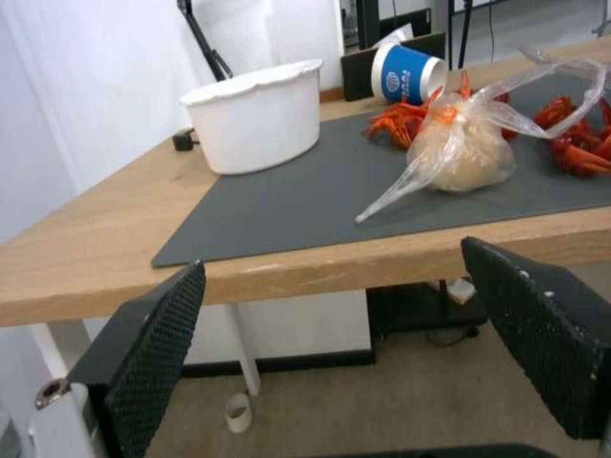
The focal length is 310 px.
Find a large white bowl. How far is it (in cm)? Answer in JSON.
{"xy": [258, 117], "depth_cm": 41.2}
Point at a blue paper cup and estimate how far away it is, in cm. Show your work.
Location: (407, 72)
Opposite edges: (371, 66), (445, 86)
Size in pixels = √((445 - 371)² + (86 - 66)²) = 77 px
Actual size ≈ 13.3 cm
Depth = focal length · actual size / size in pixels = 310 · 13.3 / 77 = 53.5 cm
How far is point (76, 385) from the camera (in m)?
0.065
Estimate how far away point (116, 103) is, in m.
0.896
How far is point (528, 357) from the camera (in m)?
0.087
